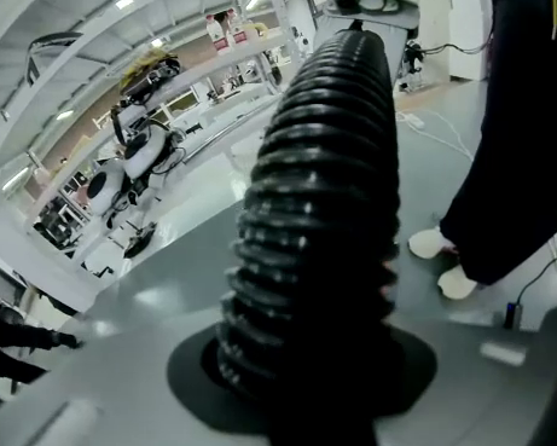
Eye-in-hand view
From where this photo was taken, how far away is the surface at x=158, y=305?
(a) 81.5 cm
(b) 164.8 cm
(a)
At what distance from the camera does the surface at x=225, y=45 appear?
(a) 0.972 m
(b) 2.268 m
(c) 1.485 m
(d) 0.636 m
(d)
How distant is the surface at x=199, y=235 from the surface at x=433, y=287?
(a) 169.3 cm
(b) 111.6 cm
(b)
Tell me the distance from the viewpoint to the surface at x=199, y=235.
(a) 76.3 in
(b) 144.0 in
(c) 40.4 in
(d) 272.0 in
(c)
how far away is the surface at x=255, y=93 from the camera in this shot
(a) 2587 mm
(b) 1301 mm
(b)
